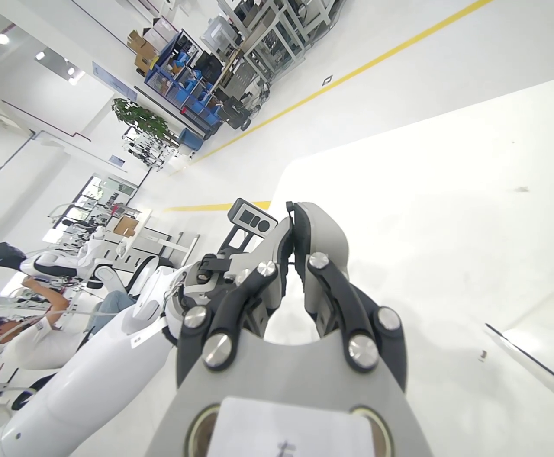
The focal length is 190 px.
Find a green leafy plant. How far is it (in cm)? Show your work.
Position in the image: (127, 111)
Edges: (137, 130), (148, 109)
Apparent span = √((148 - 137)² + (130 - 109)²) = 24 px
True span ≈ 56.0 cm
Depth = focal length × true span / apparent span = 190 × 56.0 / 24 = 443.3 cm
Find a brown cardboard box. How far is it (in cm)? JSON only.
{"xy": [126, 227], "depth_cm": 236.9}
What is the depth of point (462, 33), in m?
1.378
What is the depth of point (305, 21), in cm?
314.1
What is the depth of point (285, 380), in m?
0.054
